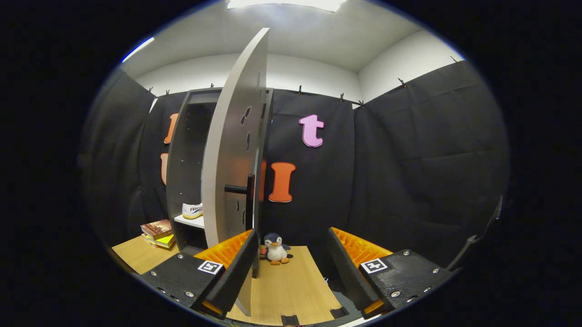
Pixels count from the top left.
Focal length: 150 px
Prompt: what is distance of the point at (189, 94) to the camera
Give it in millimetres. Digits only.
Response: 454

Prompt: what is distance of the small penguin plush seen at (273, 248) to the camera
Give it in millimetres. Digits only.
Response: 643

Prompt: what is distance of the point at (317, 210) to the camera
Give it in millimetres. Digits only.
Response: 963

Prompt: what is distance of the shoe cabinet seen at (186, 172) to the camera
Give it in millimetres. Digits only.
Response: 563

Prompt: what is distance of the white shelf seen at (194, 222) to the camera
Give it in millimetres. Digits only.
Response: 450

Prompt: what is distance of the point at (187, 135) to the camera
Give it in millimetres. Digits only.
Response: 529

